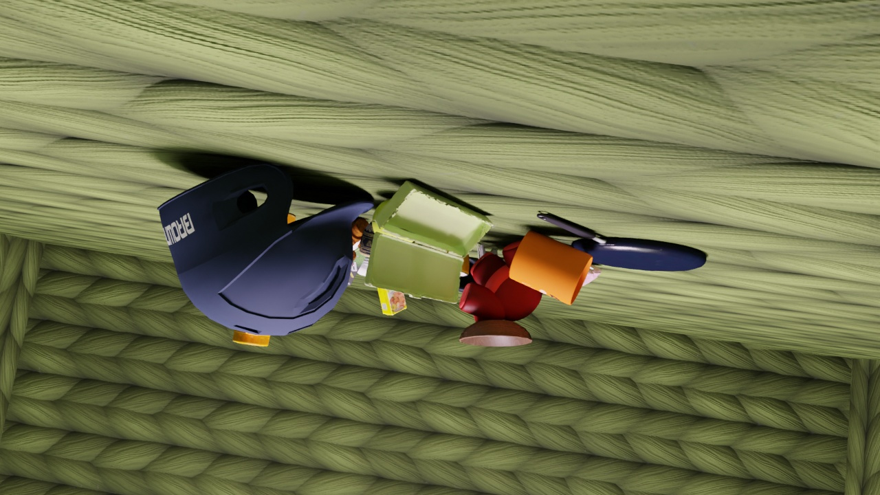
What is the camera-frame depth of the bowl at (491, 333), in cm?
101.8
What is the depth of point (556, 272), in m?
0.888
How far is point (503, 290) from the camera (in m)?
1.020
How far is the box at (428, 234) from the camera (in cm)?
80.6
